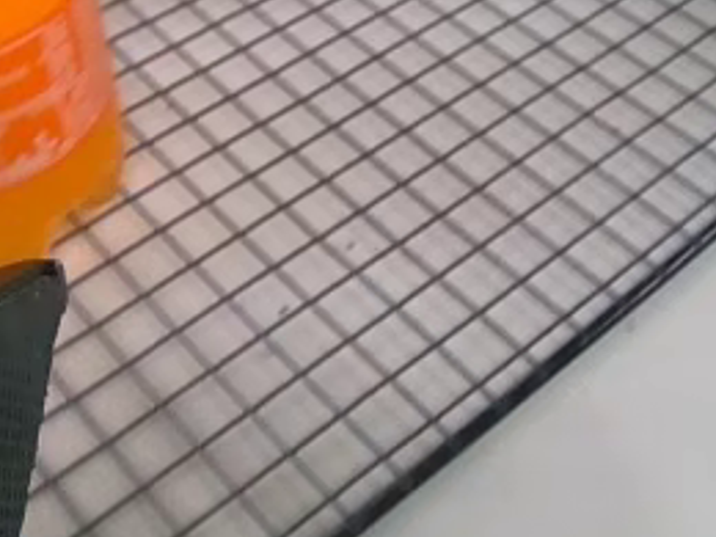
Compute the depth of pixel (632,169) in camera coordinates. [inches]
10.1 inches

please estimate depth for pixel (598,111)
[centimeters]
26.7 centimeters

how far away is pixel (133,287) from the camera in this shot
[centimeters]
23.5 centimeters

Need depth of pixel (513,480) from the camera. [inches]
8.2 inches

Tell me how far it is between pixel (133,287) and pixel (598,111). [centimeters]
11.9 centimeters

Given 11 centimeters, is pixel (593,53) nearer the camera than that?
no

